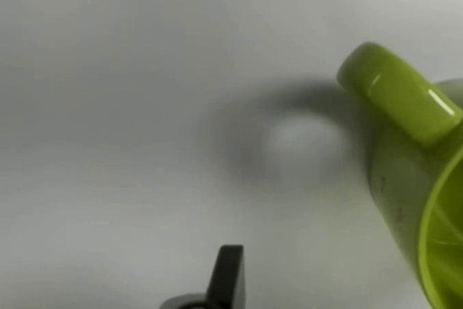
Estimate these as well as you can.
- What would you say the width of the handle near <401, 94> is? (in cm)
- 1.7 centimeters
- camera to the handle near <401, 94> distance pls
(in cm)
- 16.6 centimeters
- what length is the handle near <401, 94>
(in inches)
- 1.8 inches
